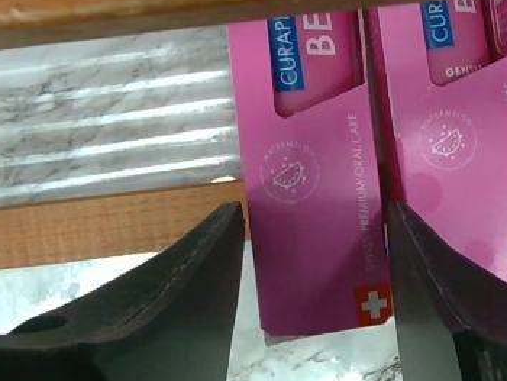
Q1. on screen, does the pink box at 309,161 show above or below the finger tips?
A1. above

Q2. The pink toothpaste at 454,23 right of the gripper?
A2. yes

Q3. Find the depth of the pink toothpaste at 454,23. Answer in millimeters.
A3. 153 mm

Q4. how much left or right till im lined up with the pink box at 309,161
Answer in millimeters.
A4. 1 mm left

